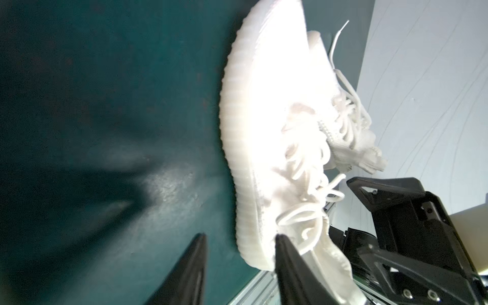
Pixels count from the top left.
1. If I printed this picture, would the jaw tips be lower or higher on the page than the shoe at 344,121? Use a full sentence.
The jaw tips are lower in the picture.
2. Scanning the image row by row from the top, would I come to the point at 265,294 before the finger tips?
No.
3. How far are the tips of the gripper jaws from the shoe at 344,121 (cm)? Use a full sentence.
The gap between the jaw tips and the shoe at 344,121 is about 19.6 centimetres.
